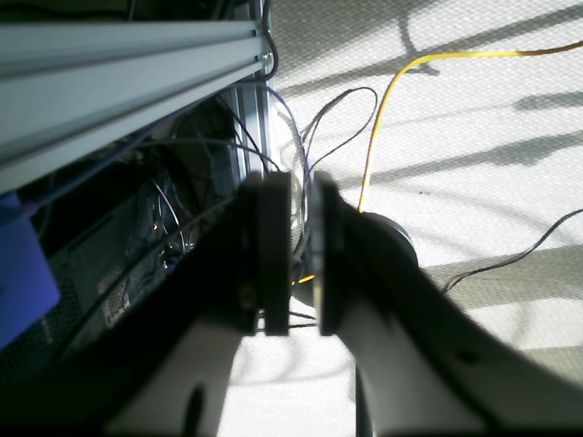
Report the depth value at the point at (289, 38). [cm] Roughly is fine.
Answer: 55 centimetres
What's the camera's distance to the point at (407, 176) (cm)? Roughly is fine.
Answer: 61 centimetres
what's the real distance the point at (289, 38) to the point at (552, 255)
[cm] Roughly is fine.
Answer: 54 centimetres
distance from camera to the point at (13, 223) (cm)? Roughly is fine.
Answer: 13 centimetres
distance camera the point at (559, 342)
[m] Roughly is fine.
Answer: 0.71 metres
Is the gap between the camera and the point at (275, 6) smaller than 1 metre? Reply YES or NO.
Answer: YES
